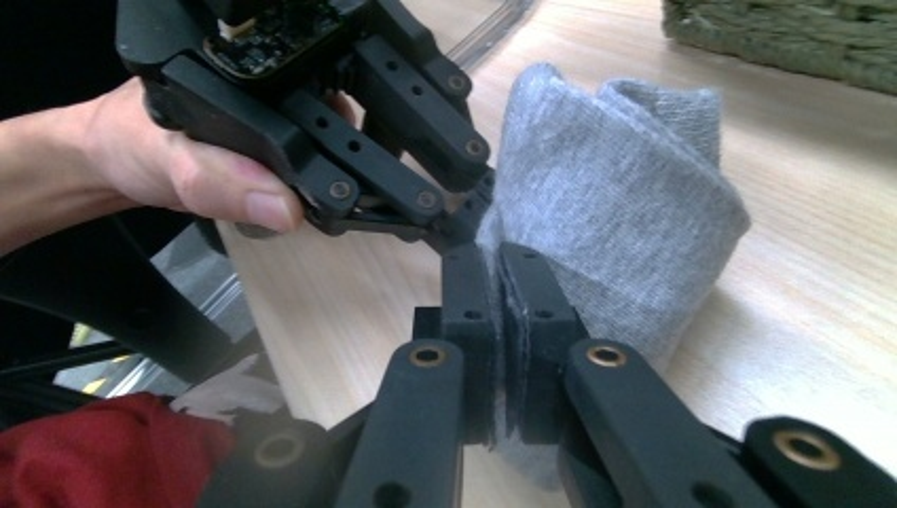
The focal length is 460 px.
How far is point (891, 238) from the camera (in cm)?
11.0
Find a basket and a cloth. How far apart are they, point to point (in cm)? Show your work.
Basket: at (819, 37), depth ≈ 13.2 cm
Cloth: at (618, 200), depth ≈ 8.4 cm
Difference in the image plane ≈ 9.3 cm
Depth difference = 13.2 - 8.4 = 4.8 cm
Distance = sqrt(difference in the image plane^2 + depth difference^2) = sqrt(9.3^2 + 4.8^2) = 10.5 cm
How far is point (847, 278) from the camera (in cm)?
11.0
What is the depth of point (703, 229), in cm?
8.3
